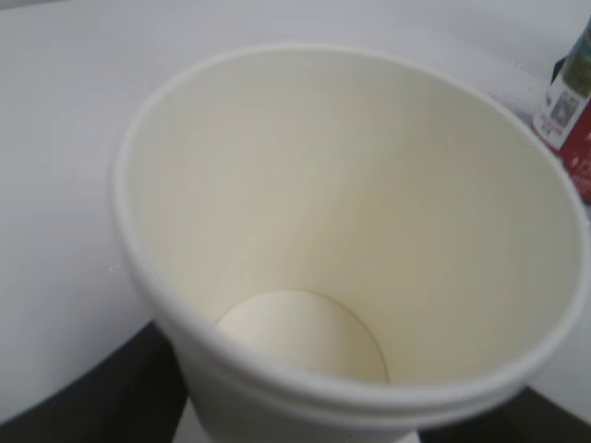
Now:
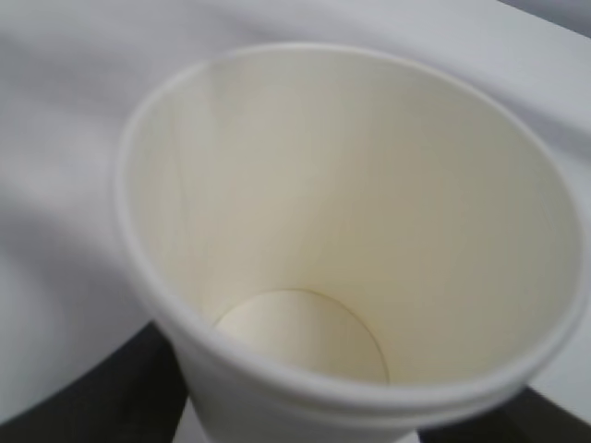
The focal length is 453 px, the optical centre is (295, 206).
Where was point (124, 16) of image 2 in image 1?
[368, 27]
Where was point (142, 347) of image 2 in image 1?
on the gripper
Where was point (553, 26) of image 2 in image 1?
out of view
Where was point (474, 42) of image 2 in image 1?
out of view
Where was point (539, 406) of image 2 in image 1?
on the gripper
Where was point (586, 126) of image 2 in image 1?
out of view
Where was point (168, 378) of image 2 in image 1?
on the gripper
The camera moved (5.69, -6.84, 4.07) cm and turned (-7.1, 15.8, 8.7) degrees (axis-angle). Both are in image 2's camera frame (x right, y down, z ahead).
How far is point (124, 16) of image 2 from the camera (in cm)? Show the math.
Match in image 1: (368, 27)
Lens distortion: small
With the camera's turn undone = (368, 27) rotated by (7.1, -15.8, -8.7) degrees = (209, -42)
Shift in x = 209 − 124 = 85 px
Pixels from centre = 209 − 295 = -86 px
Depth = (focal length × move right − pixels from centre × move ahead) ÷ shift = (453 × 5.69 − (-86) × 4.07) ÷ 85 = (2577.57 − (-350.02)) ÷ 85 = 2927.59 ÷ 85 = 34.4 cm
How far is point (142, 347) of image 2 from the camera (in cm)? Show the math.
Match in image 1: it moves with the camera, so can't triangulate
Depth ≈ 9.1 cm
